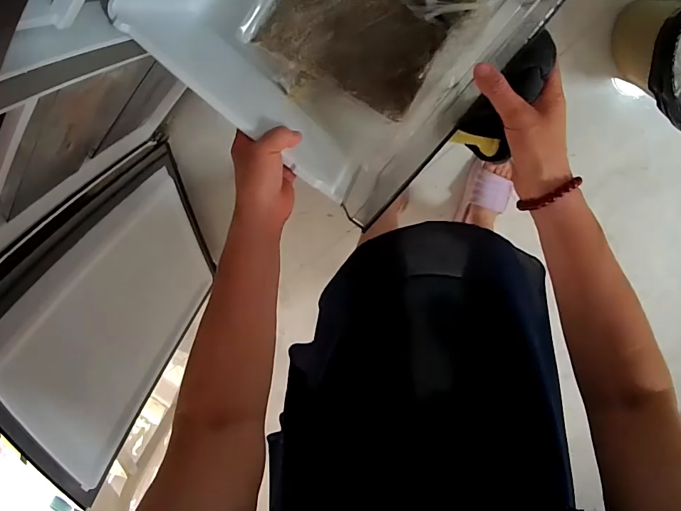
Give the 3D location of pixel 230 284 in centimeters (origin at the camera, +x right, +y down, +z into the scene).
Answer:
(-10.2, 2.9, 40.0)

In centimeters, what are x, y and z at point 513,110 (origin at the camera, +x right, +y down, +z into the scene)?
(14.0, -11.3, 32.0)

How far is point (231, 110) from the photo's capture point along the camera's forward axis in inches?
16.72

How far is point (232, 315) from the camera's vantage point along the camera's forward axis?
1.285 ft

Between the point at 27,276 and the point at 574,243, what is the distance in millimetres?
717

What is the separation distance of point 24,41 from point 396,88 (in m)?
0.421

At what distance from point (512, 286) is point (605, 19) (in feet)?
2.181

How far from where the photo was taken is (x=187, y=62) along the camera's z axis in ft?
1.420

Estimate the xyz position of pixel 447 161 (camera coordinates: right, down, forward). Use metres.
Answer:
(0.247, -0.213, 0.976)

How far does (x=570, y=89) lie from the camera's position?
0.841 m

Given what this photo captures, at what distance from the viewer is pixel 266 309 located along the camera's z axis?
41.4cm

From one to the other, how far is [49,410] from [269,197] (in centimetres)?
53.7

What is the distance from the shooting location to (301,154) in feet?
1.440

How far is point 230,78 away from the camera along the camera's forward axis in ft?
1.487

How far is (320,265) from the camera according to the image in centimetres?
118.8

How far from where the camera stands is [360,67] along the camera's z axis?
487 millimetres

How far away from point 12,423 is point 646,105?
1430 mm

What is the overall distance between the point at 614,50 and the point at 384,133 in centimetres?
70.4
